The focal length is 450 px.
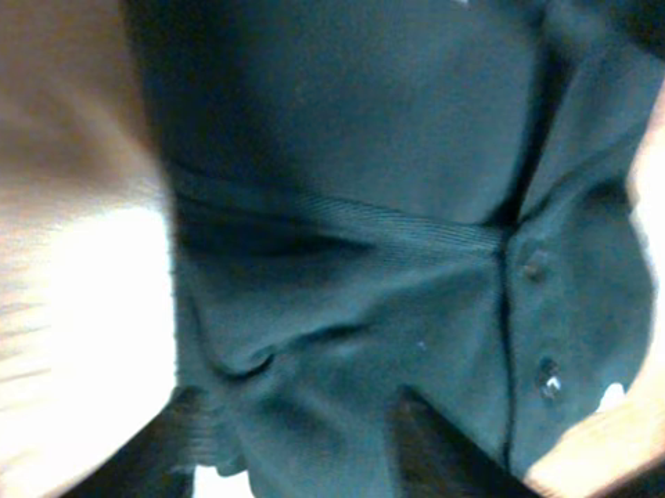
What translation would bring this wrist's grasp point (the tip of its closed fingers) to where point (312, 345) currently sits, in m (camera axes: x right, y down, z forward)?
(0.002, -0.004, 0.043)

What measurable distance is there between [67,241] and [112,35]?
62 mm

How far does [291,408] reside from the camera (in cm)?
13.6

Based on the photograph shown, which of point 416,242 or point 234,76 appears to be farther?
point 416,242

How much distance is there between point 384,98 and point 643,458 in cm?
31.7

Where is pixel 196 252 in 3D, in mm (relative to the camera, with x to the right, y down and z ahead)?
(-41, 1, 133)

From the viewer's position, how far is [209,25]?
0.116m

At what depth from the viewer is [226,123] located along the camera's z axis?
0.409ft

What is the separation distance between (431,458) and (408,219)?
0.086 metres

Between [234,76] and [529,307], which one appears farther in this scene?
[529,307]

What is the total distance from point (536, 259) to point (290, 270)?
97 millimetres

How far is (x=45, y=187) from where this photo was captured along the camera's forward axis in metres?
0.125

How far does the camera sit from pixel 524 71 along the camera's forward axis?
0.513 feet

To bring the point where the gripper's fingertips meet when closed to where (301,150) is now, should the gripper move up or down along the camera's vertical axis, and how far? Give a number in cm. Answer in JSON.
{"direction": "up", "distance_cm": 6.3}

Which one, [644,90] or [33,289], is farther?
[644,90]

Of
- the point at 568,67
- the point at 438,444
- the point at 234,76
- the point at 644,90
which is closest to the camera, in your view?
the point at 438,444

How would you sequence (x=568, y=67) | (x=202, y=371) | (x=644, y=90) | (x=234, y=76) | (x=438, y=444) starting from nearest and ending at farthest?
(x=438, y=444), (x=234, y=76), (x=202, y=371), (x=568, y=67), (x=644, y=90)

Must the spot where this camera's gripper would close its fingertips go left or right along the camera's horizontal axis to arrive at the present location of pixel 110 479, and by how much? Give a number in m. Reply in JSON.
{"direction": "left", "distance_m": 0.021}

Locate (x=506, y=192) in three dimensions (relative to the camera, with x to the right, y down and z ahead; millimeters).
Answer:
(61, -20, 164)

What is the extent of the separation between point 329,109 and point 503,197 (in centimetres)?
7.3

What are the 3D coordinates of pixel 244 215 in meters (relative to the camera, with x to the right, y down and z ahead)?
(-0.026, -0.010, 0.132)

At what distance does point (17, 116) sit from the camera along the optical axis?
0.117 m

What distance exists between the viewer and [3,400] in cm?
13.7

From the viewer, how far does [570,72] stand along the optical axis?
6.51 inches

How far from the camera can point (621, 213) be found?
0.194 metres

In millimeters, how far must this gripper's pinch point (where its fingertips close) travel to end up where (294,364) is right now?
42

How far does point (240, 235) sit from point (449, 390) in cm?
8.9
